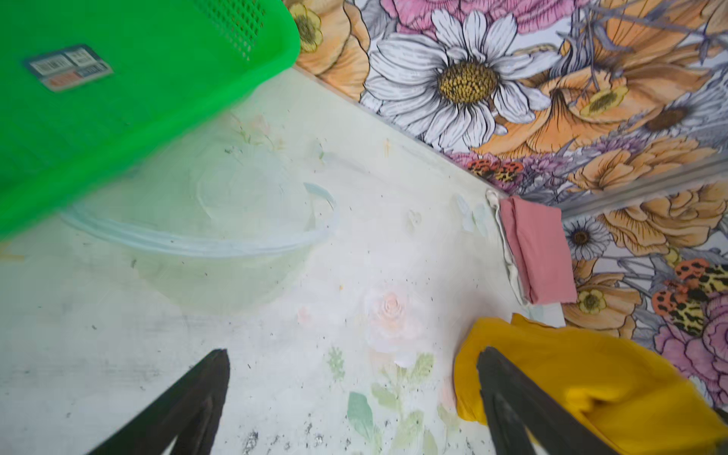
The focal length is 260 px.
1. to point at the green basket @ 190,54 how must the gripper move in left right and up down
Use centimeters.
19.9 left / 11.7 up
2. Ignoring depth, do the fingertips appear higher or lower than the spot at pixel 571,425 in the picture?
Higher
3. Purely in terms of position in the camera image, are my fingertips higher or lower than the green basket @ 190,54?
Lower
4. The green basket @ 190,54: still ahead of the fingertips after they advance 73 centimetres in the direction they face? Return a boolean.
False
